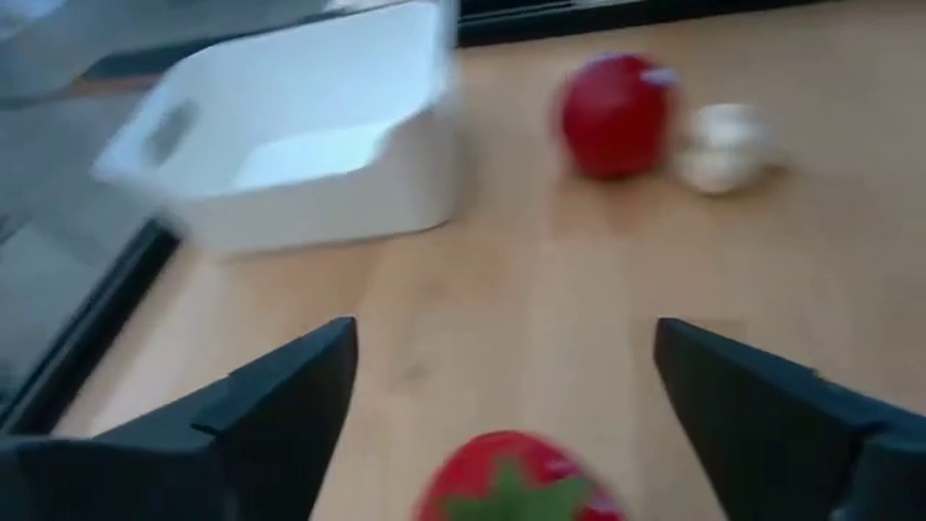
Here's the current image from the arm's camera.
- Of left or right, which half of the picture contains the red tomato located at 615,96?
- right
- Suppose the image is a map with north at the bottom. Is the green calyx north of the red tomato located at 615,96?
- yes
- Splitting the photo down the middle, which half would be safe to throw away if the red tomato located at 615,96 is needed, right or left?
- left
